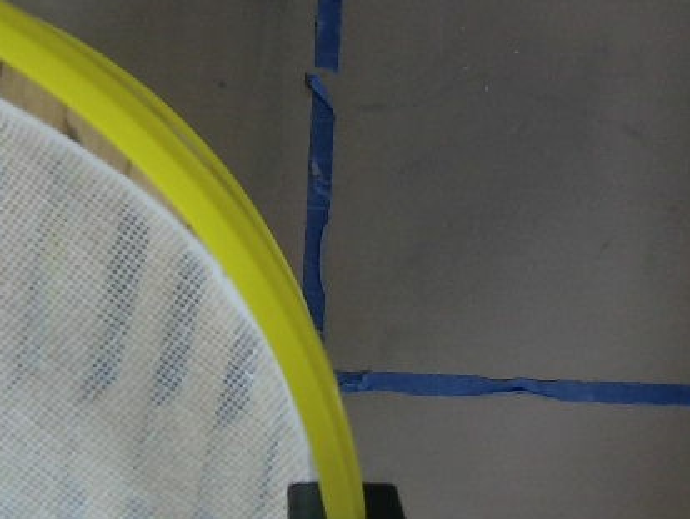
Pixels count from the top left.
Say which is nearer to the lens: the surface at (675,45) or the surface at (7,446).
surface at (7,446)
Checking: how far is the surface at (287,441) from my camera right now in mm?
155
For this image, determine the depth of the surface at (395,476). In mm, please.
353
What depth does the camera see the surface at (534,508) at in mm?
360
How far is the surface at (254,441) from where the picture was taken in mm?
158
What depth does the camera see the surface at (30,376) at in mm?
155
